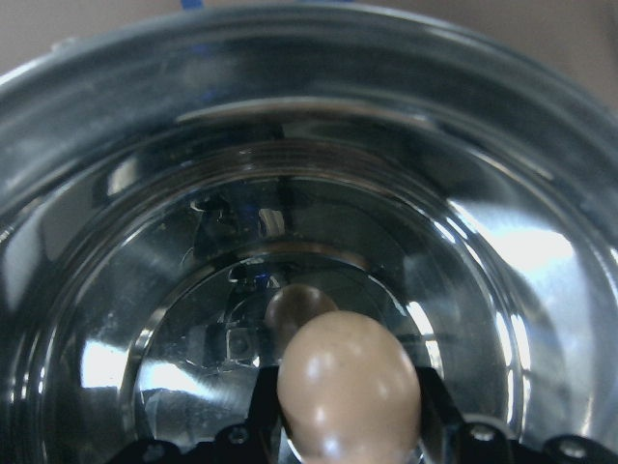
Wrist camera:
Of the two, the shiny pot floor at [193, 319] and the egg at [348, 387], the one nearest the camera is the egg.
Point [201, 80] appears at a camera distance of 0.130 metres.
The depth gap between point [70, 238] and the farther point [594, 406] is 0.029 metres.
The Euclidean distance from the egg at [348, 387] to the shiny pot floor at [193, 319] measures 0.091 metres.
